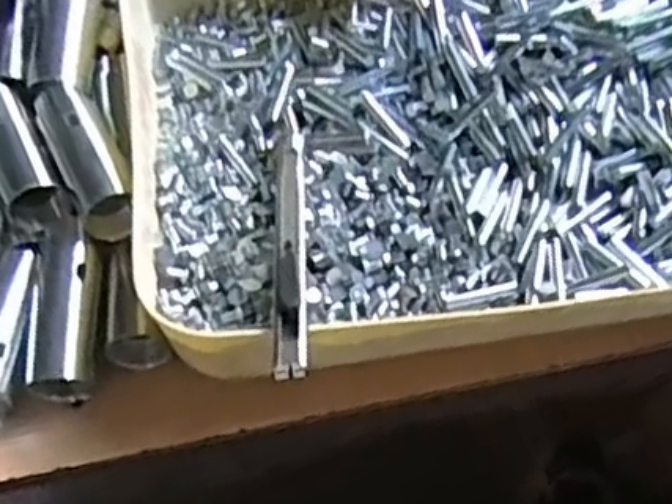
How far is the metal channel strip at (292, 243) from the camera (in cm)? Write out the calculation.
Edges: (291, 105), (291, 380)
Physical size ≈ 10.0 cm
Size in pixels = 380 - 105 = 275 px
Focal length ≈ 880 px
Depth = focal length * physical size / size in pixels = 880 * 10.0 / 275 = 32.0 cm
